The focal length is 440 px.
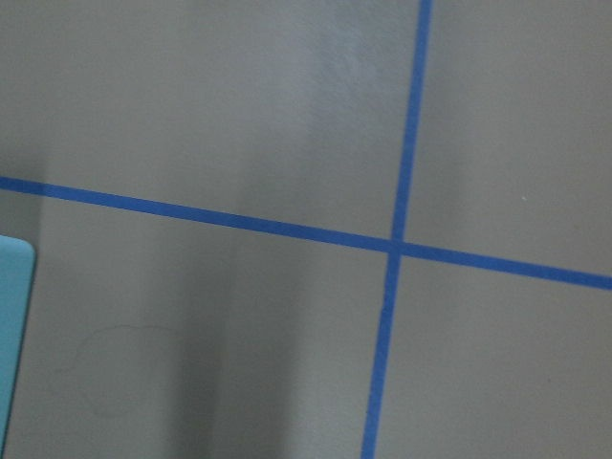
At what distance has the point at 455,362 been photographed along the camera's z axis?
1.130ft

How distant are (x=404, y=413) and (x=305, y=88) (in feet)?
0.89

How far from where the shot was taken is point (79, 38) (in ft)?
1.19

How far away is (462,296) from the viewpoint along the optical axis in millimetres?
347

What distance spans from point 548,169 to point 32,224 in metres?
0.42

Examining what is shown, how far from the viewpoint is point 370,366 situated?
1.133 ft

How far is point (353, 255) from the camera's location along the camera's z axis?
1.151 feet

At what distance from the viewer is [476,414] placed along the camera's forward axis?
1.121 feet

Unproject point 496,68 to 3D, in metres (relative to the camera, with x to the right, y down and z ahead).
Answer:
(0.155, -0.130, 0.358)

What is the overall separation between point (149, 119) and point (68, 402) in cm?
23.5

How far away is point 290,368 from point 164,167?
0.19m

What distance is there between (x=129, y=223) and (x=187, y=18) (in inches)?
6.91

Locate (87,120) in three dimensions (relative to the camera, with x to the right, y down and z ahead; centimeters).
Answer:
(-17.9, -8.8, 36.0)

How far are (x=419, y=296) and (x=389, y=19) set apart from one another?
227 mm

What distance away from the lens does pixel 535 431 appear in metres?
0.34

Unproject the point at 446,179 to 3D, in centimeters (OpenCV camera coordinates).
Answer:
(11.2, -3.9, 35.3)

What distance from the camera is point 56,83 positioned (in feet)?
1.19

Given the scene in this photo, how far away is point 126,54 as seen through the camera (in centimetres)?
36.3
